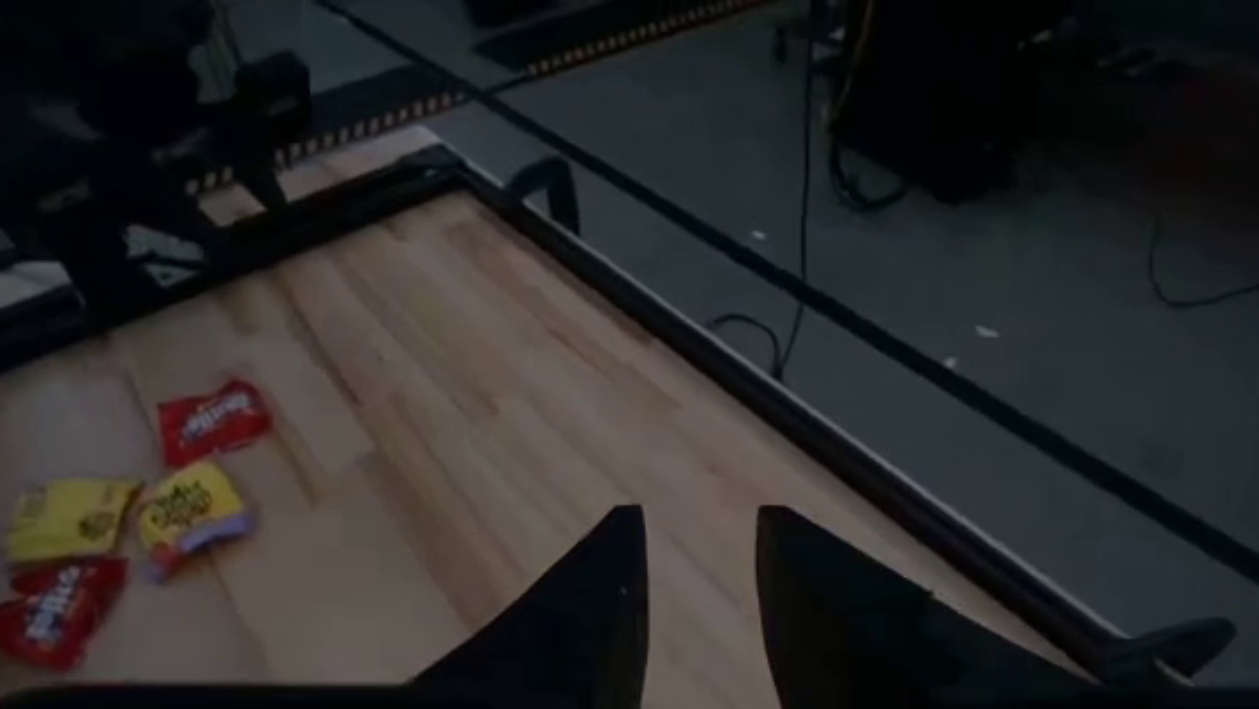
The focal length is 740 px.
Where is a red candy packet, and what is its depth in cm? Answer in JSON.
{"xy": [39, 624], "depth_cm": 46.3}
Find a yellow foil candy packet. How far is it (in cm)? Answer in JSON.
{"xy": [195, 515], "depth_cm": 51.9}
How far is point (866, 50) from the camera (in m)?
2.354
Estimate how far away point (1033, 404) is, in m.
1.745
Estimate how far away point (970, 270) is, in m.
2.111
